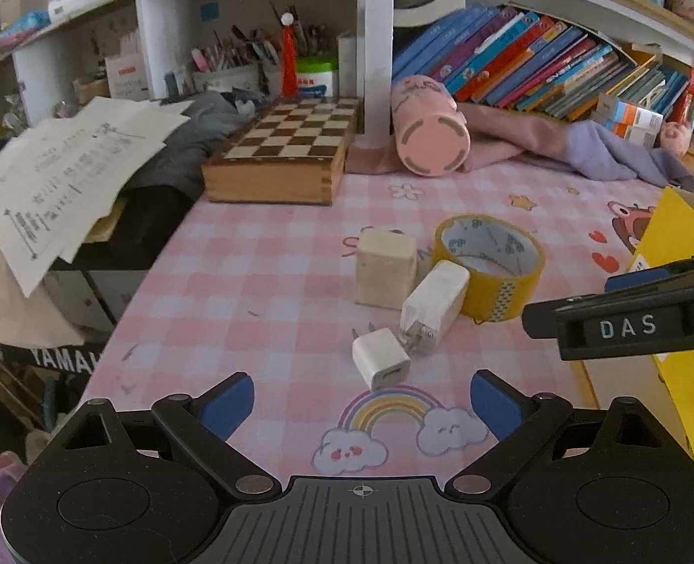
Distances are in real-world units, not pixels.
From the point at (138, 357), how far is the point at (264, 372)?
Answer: 105 mm
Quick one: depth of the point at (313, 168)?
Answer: 365 mm
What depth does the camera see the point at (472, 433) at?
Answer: 206 mm
